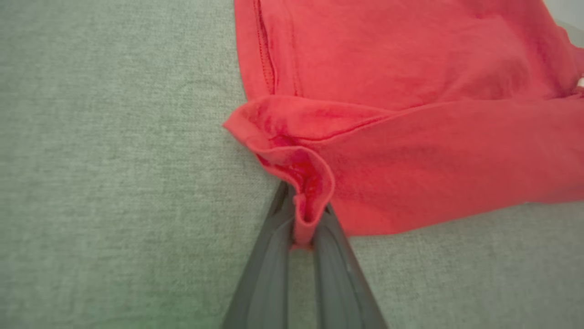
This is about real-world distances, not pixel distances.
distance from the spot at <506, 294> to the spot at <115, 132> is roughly 19.6 centimeters
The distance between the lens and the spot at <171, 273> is 7.8 centimeters.
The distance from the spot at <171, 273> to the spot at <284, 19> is 13.9 centimeters.
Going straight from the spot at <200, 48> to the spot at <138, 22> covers 3.8 centimeters.
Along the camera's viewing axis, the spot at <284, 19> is 12.5 centimeters out.
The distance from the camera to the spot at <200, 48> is 11.4 centimeters.
